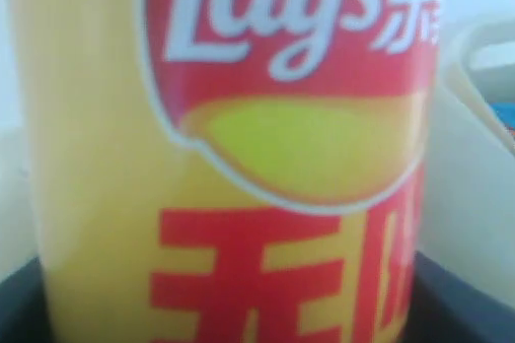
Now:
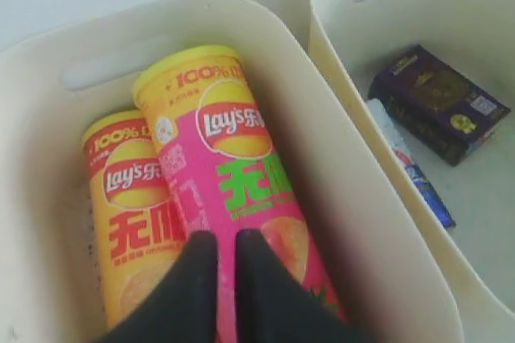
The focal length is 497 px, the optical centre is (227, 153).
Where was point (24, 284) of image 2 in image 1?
out of view
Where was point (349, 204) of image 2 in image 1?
hidden
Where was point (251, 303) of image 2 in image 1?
on the gripper
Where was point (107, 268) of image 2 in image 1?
hidden
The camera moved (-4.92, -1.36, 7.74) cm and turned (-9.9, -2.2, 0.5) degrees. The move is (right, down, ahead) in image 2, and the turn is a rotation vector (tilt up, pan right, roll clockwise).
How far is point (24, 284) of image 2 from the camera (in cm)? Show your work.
Same point in image 1: out of view, so can't triangulate
Depth by eye: about 24.9 cm
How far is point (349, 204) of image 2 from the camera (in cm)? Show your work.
Same point in image 1: hidden, so can't triangulate
Depth by eye: about 25.8 cm
